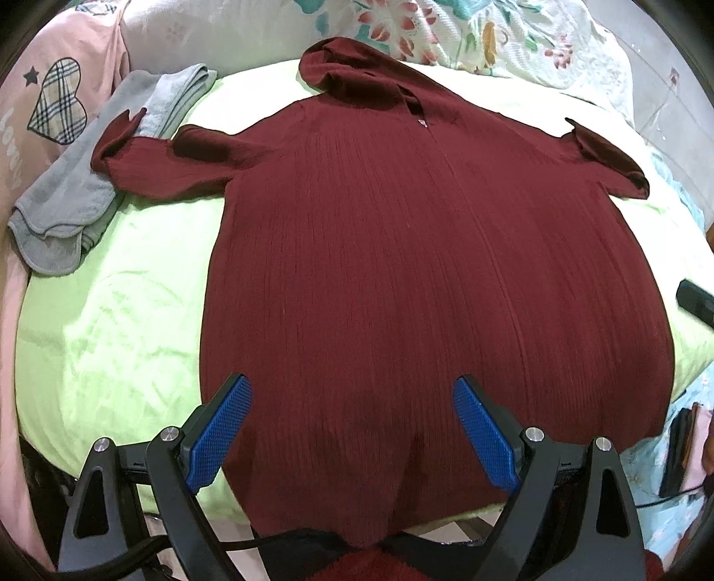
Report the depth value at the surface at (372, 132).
Its depth is about 31.3 centimeters.

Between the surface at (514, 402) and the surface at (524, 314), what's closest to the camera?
Should be the surface at (514, 402).

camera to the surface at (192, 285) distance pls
That's 22.3 centimeters.

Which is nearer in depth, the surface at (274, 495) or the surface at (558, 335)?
Closer: the surface at (274, 495)

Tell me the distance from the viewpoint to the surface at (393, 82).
About 31.9 centimeters.

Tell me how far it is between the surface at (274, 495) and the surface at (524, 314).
Roughly 23.1 centimeters.

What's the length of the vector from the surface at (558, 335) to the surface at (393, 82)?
The distance is about 39.7 centimeters.

